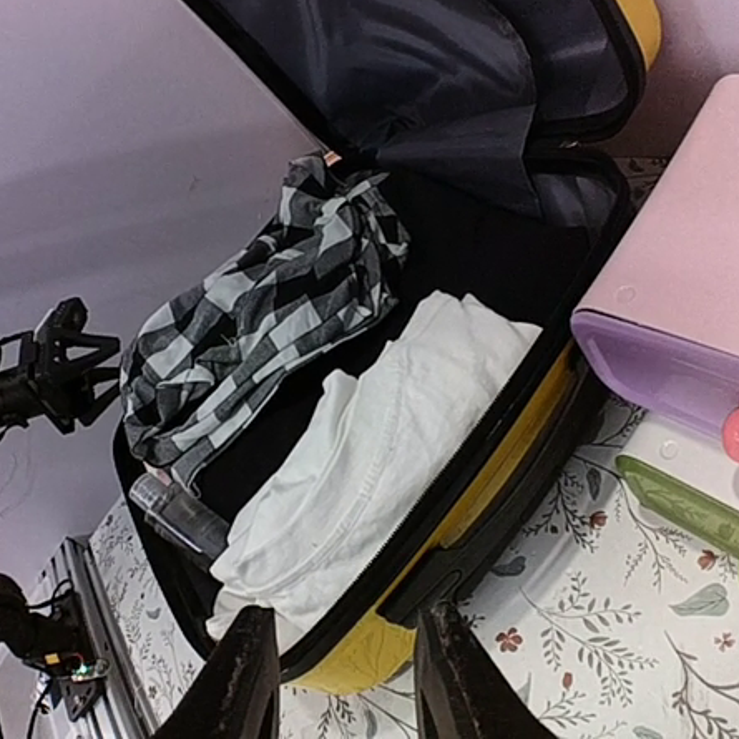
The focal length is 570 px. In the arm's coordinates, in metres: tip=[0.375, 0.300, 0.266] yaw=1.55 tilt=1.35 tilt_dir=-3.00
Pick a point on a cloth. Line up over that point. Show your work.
Cloth: at (308, 286)
Spot straight below the gripper: (634, 719)
Error right in the picture ≈ -0.110 m
Error up in the picture ≈ 0.319 m
Picture right, in the arm's axes = (cos(yaw), sin(yaw)) = (cos(1.55), sin(1.55)) = (0.021, 1.000)
Picture up, in the arm's axes = (-sin(yaw), cos(yaw)) = (-1.000, 0.021)
Move = error right · picture right + error up · picture up = -0.110 · (0.021, 1.000) + 0.319 · (-1.000, 0.021) = (-0.321, -0.103) m
New position = tip + move = (0.375, 0.300) + (-0.321, -0.103) = (0.054, 0.197) m
Length of the move = √((-0.321)² + (-0.103)²) = 0.337 m
Lined up before the move (within 0.02 m)? 0.337 ≥ 0.02, so no
